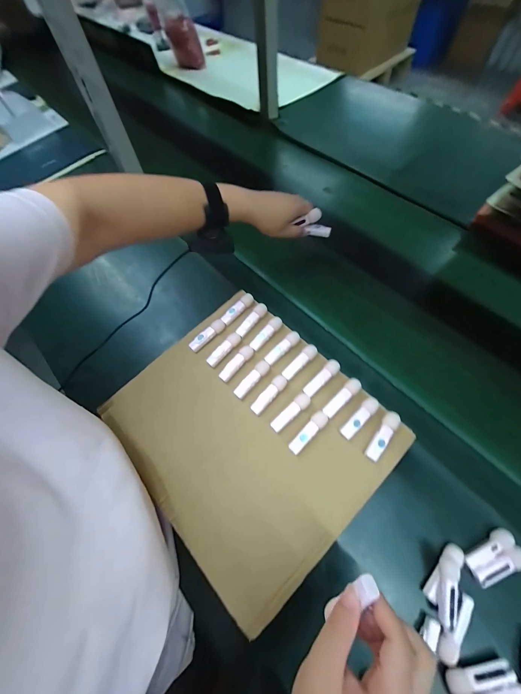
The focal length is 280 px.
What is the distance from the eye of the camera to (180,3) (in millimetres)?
1058

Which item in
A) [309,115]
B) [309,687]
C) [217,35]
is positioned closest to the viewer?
[309,687]

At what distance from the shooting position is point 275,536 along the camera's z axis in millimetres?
328

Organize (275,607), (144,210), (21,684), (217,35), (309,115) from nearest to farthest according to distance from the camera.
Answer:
(21,684) → (275,607) → (144,210) → (309,115) → (217,35)

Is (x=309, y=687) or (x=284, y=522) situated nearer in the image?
(x=309, y=687)

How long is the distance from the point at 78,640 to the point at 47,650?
19mm

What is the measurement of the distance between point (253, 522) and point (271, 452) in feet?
0.273

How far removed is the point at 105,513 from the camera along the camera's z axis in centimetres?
24.4

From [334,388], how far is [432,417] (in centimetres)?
16.8

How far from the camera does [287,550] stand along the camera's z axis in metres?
0.320

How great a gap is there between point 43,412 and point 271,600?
30.4 centimetres

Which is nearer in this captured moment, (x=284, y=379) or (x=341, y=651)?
(x=341, y=651)

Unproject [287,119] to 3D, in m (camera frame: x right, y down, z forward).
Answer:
(0.084, -0.712, 0.864)

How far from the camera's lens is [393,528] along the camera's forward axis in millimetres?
361

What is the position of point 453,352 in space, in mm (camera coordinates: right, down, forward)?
(329, 10, 470)

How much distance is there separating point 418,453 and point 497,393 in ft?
0.543

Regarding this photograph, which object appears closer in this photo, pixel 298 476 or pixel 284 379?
pixel 298 476

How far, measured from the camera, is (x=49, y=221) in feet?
0.925

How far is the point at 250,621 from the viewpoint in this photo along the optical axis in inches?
11.51

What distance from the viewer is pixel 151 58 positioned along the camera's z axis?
3.366 ft

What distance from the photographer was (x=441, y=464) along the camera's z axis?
39.0 cm

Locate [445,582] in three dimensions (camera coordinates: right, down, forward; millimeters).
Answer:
(204, 261, 306)

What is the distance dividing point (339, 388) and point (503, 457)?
24.6 centimetres
